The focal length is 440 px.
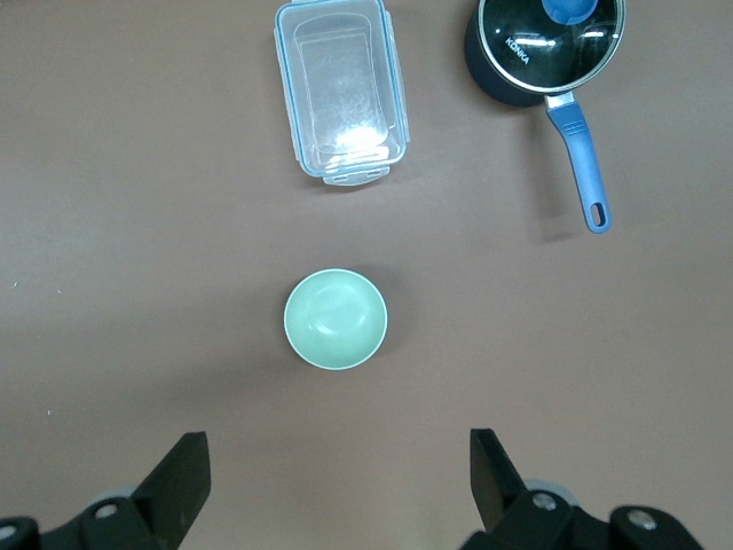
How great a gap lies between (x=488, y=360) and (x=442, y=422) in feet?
0.365

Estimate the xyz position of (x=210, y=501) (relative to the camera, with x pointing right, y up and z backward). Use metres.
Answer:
(-0.232, -0.328, -0.642)

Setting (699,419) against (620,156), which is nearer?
(620,156)

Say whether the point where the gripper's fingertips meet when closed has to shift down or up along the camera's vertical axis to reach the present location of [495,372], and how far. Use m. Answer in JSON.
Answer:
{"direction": "down", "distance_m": 0.078}

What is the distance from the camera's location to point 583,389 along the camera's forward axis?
2.089 ft

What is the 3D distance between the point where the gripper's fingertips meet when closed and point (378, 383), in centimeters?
47.7

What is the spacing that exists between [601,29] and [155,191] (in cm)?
58.8

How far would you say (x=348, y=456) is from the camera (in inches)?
25.22

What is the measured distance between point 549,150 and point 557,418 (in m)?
0.381

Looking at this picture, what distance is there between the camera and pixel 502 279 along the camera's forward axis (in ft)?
2.027

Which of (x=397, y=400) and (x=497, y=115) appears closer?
(x=497, y=115)

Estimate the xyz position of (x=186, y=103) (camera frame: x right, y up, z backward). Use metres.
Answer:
(-0.243, 0.229, -0.583)

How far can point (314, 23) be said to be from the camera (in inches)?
20.46

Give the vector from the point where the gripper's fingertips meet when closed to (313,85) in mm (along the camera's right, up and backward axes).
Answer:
(-56, 289, -365)

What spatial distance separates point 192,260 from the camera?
607 mm

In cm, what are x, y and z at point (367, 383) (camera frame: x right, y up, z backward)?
(-0.3, -15.1, -63.1)

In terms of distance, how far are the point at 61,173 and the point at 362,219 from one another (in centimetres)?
40.9

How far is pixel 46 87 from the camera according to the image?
577 millimetres

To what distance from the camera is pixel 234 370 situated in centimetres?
62.5

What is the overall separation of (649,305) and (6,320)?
0.903 metres

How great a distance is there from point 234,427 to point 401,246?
351mm

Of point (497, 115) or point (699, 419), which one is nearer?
point (497, 115)

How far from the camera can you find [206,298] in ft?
2.011

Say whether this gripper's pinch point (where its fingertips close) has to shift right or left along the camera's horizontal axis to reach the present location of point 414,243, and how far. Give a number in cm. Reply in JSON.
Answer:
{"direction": "right", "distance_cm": 7.2}

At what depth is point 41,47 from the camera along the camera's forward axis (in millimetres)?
571
